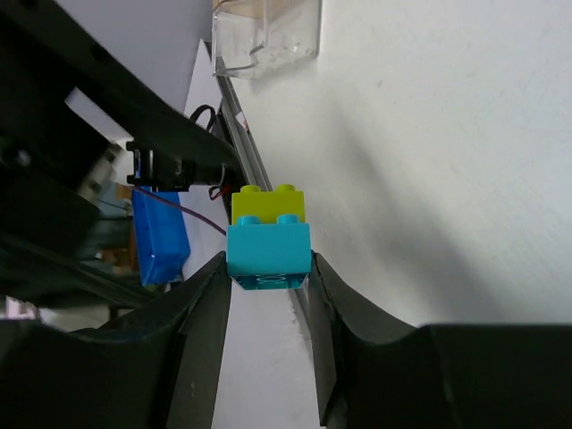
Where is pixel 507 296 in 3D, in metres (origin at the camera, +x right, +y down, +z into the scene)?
(0.131, 0.045, 0.206)

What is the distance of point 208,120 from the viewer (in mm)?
669

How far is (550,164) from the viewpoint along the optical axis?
18.4cm

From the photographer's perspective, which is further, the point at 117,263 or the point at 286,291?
the point at 117,263

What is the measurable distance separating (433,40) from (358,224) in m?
0.155

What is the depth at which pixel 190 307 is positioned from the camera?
8.6 centimetres

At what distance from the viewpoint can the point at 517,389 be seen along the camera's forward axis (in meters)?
0.030

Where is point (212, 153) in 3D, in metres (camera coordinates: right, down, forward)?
(-0.039, -0.035, 0.185)

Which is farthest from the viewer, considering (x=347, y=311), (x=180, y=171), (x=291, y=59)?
(x=180, y=171)

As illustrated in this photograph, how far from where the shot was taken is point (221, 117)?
2.003 ft

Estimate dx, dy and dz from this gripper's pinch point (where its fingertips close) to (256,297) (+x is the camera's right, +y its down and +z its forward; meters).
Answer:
(-0.038, 0.096, 0.360)

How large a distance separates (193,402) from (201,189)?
2.249ft

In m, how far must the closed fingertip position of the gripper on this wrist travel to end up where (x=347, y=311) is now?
0.068

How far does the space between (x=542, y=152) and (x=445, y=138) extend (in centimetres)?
6.2

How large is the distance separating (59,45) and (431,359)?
0.192 meters

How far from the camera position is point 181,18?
662 millimetres

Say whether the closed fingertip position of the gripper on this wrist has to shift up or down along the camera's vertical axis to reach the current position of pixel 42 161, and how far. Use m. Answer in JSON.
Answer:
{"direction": "up", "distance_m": 0.046}

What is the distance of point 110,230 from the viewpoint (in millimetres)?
5005

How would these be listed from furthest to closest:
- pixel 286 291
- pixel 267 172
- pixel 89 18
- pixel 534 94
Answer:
pixel 89 18 > pixel 267 172 > pixel 286 291 > pixel 534 94

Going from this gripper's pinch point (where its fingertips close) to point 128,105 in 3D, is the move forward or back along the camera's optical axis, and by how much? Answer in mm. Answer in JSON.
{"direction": "forward", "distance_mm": 22}

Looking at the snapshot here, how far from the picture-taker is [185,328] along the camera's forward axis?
0.077 metres

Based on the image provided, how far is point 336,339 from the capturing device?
2.88 inches

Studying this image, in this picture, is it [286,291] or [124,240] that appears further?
[124,240]

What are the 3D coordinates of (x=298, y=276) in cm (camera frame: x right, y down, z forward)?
(0.5, 2.3, 14.0)

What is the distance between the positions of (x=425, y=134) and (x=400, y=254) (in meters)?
0.093

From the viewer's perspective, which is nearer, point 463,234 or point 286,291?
point 463,234

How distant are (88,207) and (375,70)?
24.1 centimetres
